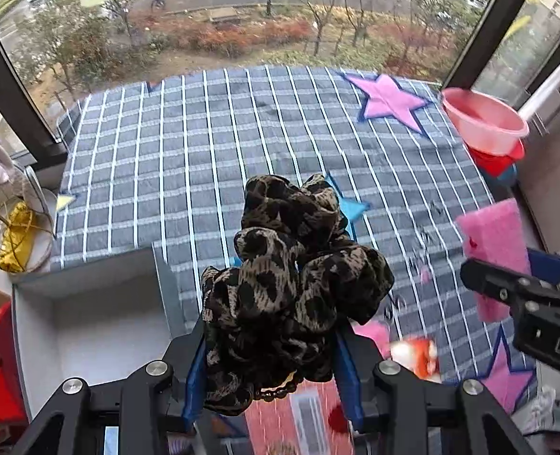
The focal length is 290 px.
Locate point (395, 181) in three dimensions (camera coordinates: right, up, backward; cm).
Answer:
(19.7, 8.0, -47.1)

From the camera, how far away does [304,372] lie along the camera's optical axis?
0.097 metres

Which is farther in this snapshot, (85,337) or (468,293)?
(468,293)

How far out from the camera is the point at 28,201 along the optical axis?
2.526 feet

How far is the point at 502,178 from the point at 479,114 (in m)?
0.391

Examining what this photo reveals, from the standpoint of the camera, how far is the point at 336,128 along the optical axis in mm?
510

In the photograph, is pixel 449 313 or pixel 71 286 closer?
pixel 71 286

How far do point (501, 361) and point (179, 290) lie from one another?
20.96 inches

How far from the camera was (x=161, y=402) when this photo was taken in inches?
2.48

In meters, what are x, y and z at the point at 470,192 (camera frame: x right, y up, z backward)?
(0.376, 0.073, -0.486)

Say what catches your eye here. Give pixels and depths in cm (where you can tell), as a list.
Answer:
- checked grey tablecloth [231, 143]: 47.1 cm
- grey box [89, 324]: 32.1 cm
- pink basin [485, 124]
- leopard-print scrunchie [289, 281]: 8.4 cm
- pink tissue box [299, 428]: 18.2 cm

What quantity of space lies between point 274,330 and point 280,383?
0.029m

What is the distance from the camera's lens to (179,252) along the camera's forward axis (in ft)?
1.254

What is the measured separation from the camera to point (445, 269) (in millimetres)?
414

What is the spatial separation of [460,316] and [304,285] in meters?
0.425

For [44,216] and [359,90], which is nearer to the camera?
[359,90]

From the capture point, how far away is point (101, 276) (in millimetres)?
308

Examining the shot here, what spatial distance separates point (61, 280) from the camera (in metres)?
0.278
